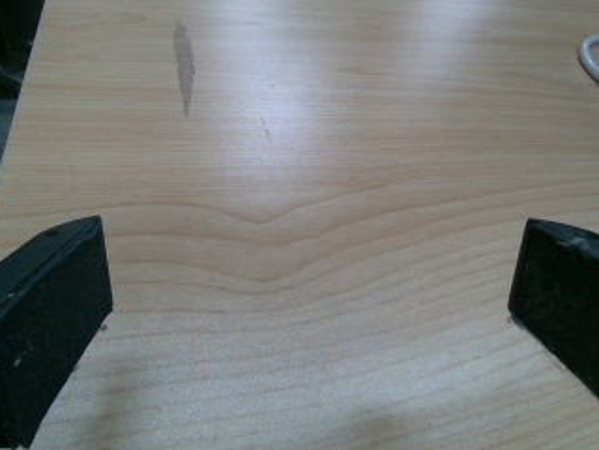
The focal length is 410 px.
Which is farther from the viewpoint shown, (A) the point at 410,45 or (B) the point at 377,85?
(A) the point at 410,45

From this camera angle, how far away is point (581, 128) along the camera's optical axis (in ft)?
0.790

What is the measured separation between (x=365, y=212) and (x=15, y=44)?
142.0cm

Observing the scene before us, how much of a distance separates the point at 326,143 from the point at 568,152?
13.2 centimetres

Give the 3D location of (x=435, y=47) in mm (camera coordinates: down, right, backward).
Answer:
(-117, 89, -276)

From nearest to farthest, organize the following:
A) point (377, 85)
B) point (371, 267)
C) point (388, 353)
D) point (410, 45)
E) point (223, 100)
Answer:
1. point (388, 353)
2. point (371, 267)
3. point (223, 100)
4. point (377, 85)
5. point (410, 45)

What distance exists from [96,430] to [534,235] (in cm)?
10.6

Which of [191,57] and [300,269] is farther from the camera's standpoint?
[191,57]

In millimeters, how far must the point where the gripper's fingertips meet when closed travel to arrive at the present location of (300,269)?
30

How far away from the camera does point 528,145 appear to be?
0.219 metres

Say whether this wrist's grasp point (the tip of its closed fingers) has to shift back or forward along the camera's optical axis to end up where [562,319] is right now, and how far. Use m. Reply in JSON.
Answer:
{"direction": "back", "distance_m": 0.042}

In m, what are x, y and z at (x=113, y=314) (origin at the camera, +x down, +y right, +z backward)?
(0.026, -0.055, -0.115)

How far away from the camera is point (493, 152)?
20.8 cm

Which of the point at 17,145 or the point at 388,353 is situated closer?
the point at 388,353

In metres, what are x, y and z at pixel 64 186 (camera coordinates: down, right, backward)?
(-0.014, -0.086, -0.142)

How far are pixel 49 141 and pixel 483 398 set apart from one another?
0.178 m

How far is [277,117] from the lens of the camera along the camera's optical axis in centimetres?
19.2

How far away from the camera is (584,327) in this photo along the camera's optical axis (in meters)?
0.066

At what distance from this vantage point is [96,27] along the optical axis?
0.214 metres

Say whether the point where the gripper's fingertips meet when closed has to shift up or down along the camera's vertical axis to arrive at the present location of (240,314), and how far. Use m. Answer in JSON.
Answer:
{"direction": "down", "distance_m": 0.025}

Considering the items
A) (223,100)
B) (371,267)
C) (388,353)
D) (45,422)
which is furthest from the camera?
(223,100)

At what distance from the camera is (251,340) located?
0.120 metres

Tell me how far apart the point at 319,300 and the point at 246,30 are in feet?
0.597

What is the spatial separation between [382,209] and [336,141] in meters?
0.042

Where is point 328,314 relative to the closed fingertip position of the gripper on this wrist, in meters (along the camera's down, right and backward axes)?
(0.026, 0.008, -0.018)

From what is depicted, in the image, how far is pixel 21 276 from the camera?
6.2 centimetres

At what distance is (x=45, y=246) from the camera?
72 millimetres
